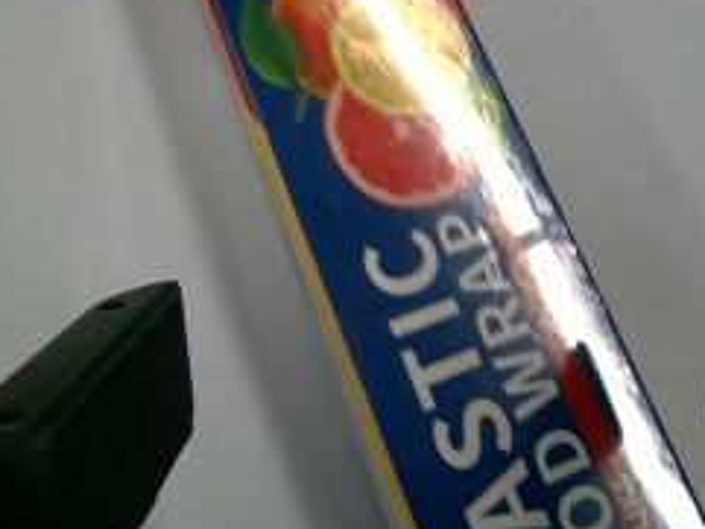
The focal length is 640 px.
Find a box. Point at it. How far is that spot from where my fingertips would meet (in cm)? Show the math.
Where the fingertips would meet: pixel (450, 299), depth ≈ 11.2 cm
Box: pixel (539, 504), depth ≈ 11.2 cm
Forward = object depth - fingertip depth = 11.2 - 11.2 = 0.0 cm
Right of the fingertips ≈ 1.6 cm
Down from the fingertips ≈ 3.6 cm
Distance = √(forward² + right² + down²) = √(0.0² + 1.6² + 3.6²) = 3.9 cm
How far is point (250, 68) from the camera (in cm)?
12.7
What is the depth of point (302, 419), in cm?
16.7
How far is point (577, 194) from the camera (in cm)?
19.0
